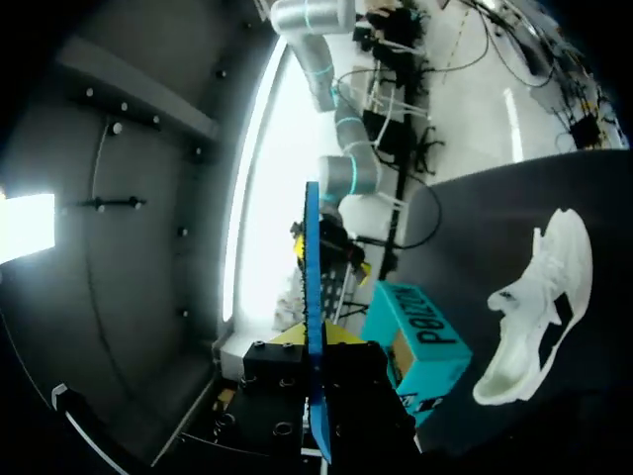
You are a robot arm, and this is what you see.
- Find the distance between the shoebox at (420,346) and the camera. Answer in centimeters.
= 35
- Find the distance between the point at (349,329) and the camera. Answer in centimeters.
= 344
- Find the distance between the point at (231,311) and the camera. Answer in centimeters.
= 342
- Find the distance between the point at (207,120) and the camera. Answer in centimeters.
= 223
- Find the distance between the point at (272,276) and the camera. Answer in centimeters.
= 332
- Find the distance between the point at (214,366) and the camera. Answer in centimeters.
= 314
